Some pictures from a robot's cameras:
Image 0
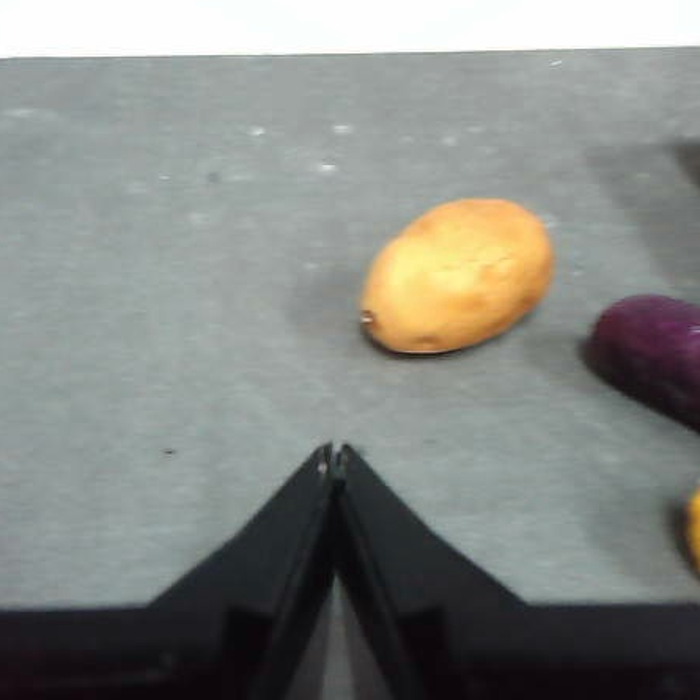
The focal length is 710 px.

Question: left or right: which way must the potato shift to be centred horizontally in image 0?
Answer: Left.

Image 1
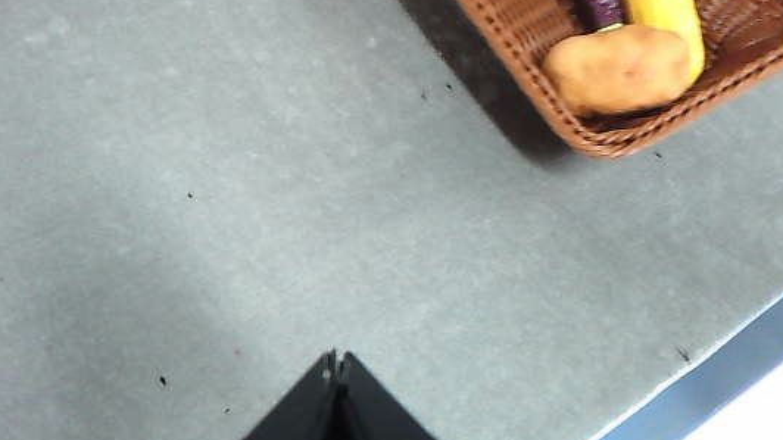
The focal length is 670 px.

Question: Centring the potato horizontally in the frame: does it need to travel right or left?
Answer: Left.

